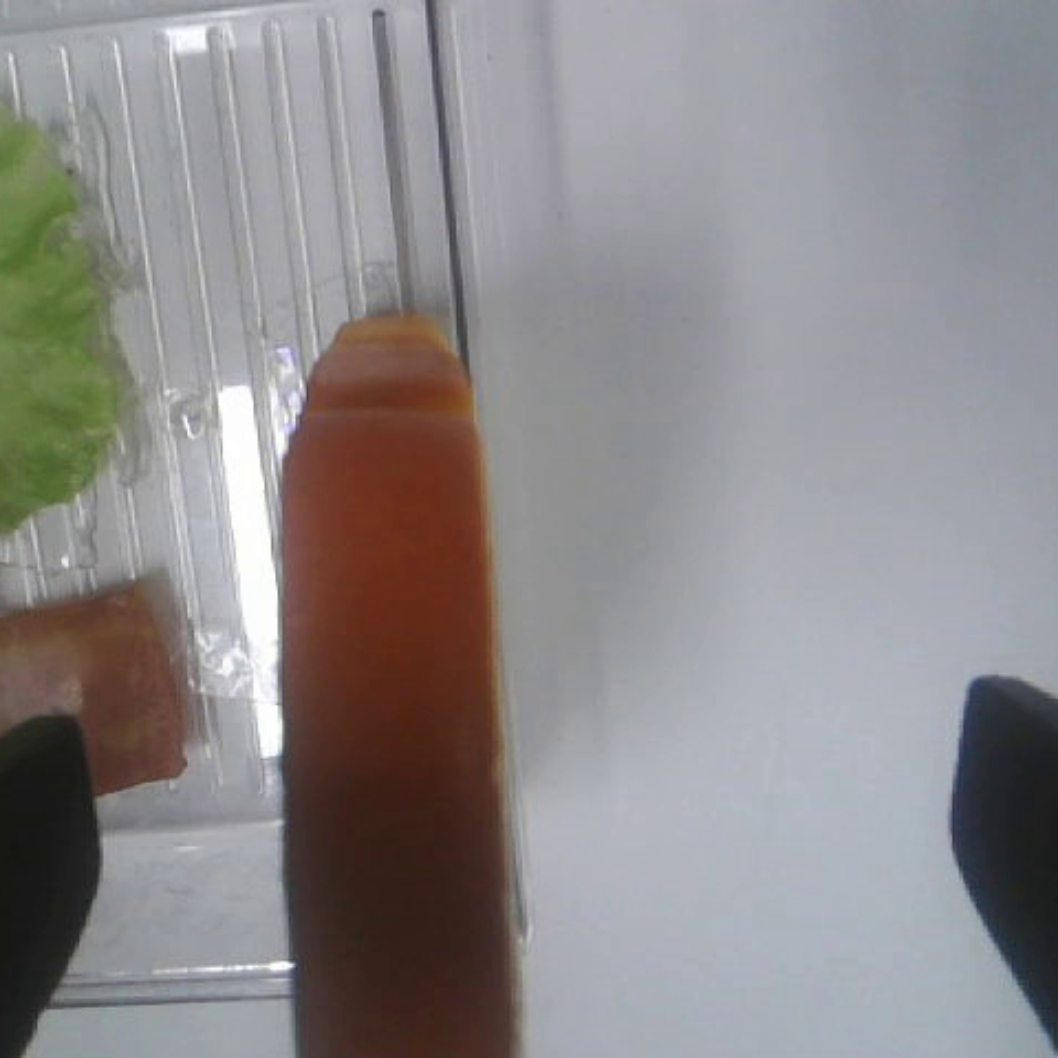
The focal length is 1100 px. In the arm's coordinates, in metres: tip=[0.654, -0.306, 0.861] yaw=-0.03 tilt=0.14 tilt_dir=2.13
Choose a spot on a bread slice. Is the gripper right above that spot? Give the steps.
Bread slice: at (384, 730)
Where the gripper would land: (507, 776)
Offset right in the image ≈ -0.010 m
Offset up in the image ≈ 0.017 m
Image right, in the arm's axes = (cos(yaw), sin(yaw)) = (cos(-0.03), sin(-0.03)) = (1.000, -0.030)
Image up, in the arm's axes = (-sin(yaw), cos(yaw)) = (0.030, 1.000)
Move = offset right · image right + offset up · image up = -0.010 · (1.000, -0.030) + 0.017 · (0.030, 1.000) = (-0.009, 0.017) m
New position = tip + move = (0.654, -0.306) + (-0.009, 0.017) = (0.645, -0.289) m
Distance to move = √((-0.009)² + 0.017²) = 0.019 m
Lined up (within 0.02 m)? 0.019 < 0.02, so yes
